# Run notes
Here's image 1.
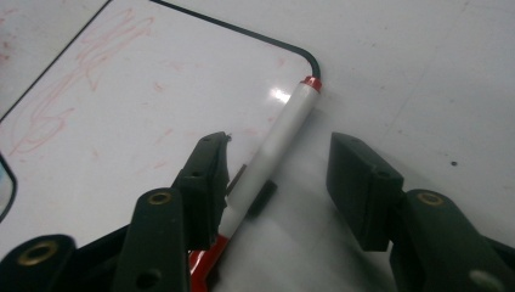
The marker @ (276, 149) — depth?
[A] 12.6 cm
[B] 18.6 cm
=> A
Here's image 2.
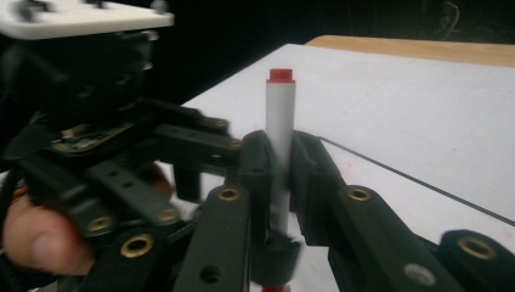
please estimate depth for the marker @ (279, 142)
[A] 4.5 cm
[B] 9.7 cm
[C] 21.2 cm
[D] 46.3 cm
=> B
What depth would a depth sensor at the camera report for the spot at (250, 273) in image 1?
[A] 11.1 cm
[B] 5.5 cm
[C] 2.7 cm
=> A
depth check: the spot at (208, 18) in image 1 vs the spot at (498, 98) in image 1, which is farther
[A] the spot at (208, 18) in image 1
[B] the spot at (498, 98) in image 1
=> A
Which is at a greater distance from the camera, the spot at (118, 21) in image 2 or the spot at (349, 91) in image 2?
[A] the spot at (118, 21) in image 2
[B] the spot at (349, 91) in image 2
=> B
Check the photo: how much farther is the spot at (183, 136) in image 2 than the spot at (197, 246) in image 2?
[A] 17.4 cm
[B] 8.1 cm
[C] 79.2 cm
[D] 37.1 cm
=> B
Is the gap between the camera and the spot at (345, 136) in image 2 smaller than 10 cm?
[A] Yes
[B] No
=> B
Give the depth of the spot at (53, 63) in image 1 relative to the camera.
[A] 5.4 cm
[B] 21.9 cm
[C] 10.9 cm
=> B
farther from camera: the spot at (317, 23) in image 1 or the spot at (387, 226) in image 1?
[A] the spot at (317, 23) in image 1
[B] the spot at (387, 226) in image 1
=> A
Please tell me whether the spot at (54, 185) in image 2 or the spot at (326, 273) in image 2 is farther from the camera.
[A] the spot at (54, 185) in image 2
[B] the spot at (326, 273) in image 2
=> B
